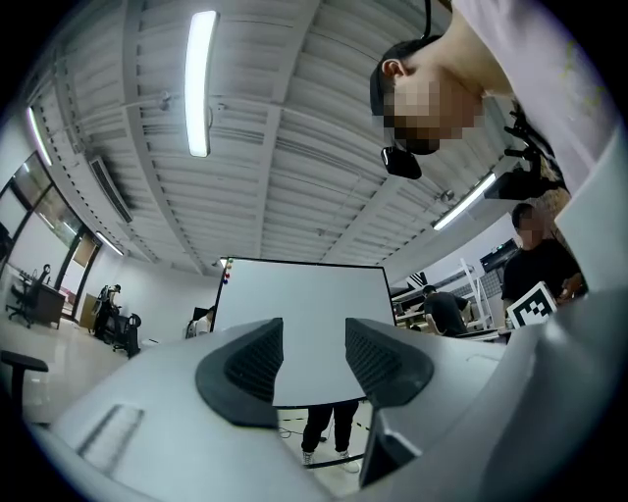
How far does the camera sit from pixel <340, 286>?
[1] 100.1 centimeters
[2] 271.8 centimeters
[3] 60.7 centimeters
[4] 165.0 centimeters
[1] 100.1 centimeters
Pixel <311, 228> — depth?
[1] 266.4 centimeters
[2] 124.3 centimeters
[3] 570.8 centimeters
[1] 266.4 centimeters
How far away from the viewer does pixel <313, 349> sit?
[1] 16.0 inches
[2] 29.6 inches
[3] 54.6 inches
[2] 29.6 inches
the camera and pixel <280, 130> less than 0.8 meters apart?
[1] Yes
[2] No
[2] No
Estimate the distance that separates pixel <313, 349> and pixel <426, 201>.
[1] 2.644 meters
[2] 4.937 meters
[1] 2.644 meters
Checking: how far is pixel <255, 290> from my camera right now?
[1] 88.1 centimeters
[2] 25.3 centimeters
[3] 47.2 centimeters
[1] 88.1 centimeters
